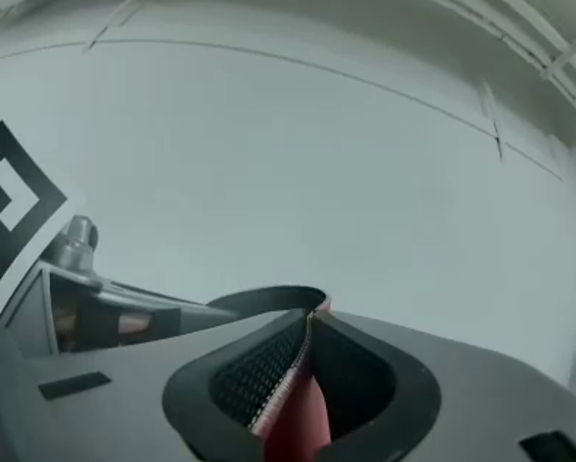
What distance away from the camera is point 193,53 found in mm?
754

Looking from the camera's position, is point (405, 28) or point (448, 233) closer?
point (448, 233)

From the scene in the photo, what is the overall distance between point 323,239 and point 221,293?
1.170ft

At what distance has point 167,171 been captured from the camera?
2.291 ft

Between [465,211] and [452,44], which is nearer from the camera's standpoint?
[465,211]

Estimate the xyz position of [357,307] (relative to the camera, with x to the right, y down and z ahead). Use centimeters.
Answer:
(21.5, 25.0, 67.5)

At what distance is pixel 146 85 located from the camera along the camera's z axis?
72.0 centimetres

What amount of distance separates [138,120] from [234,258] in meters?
0.637

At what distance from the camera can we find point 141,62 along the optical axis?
2.385ft

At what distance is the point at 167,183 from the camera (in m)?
0.695

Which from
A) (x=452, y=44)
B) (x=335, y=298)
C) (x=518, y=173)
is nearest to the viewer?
(x=335, y=298)

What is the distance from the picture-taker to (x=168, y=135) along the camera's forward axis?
712mm

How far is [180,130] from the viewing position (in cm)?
71.8

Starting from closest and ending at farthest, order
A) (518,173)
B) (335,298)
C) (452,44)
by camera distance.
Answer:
(335,298)
(518,173)
(452,44)

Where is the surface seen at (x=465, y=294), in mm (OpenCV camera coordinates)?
(677, 273, 694)

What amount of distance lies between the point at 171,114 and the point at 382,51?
1079mm

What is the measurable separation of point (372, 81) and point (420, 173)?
1.618 ft

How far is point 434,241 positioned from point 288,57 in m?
0.989

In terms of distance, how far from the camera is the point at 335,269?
0.693m

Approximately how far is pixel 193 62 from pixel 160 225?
0.687 meters

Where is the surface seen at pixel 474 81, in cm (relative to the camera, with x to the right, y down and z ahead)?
(120.1, -95.3, 92.1)

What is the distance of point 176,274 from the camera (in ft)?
2.172
